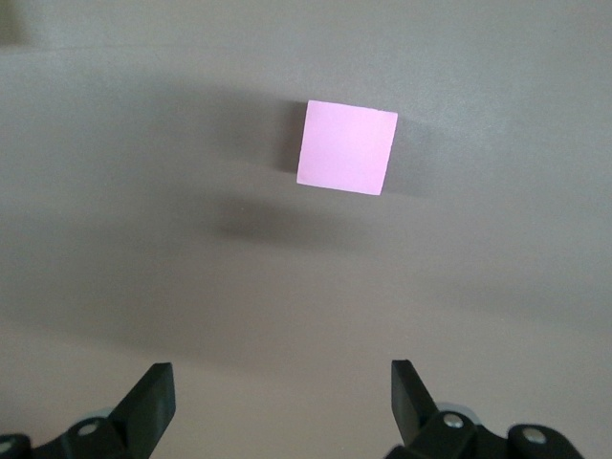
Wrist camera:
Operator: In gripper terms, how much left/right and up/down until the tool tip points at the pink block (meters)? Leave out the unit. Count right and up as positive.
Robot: (0.039, 0.111)
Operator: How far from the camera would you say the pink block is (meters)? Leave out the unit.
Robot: 0.259
